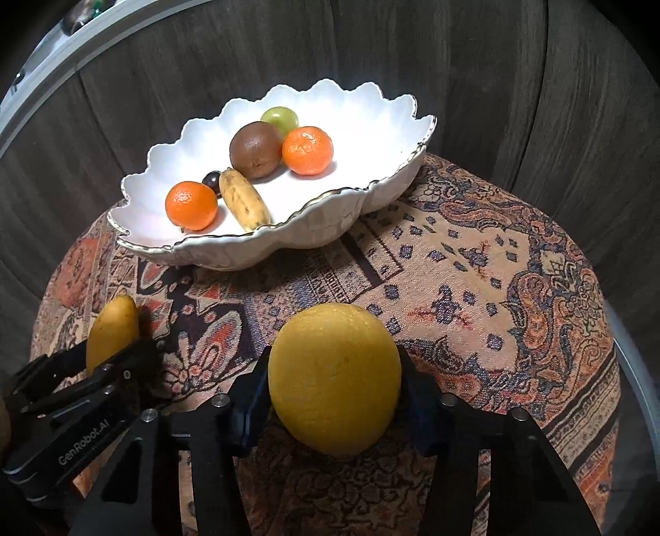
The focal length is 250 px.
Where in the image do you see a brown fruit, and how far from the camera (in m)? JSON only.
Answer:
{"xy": [256, 149], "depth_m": 0.199}

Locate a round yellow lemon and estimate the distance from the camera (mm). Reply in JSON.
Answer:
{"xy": [334, 384], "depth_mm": 75}

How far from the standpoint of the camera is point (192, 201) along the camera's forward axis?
168mm

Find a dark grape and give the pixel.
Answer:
[211,180]

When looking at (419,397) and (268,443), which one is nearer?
(419,397)

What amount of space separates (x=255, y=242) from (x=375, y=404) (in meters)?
0.086

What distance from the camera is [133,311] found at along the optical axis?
0.449 feet

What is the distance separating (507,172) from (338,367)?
29.6 cm

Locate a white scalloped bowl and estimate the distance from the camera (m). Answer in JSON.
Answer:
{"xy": [289, 243], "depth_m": 0.128}

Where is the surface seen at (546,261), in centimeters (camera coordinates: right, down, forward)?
(16.7, -1.7, 14.7)

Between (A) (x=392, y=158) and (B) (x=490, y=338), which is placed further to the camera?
(A) (x=392, y=158)

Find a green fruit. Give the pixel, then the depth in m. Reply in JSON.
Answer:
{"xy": [281, 118], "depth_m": 0.238}

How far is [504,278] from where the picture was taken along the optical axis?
0.145 metres

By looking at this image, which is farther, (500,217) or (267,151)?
(267,151)

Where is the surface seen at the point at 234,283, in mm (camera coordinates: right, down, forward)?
(-70, 0, 171)

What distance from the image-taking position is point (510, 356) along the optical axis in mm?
117

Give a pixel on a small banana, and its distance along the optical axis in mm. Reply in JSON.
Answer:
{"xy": [244, 201], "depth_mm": 170}

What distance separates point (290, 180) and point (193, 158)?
0.133 m

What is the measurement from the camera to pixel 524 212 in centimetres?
17.6

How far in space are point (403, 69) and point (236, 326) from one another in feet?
1.246

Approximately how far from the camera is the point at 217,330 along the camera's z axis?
0.496ft

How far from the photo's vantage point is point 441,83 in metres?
0.224

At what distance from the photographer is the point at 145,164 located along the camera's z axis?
1.055 ft
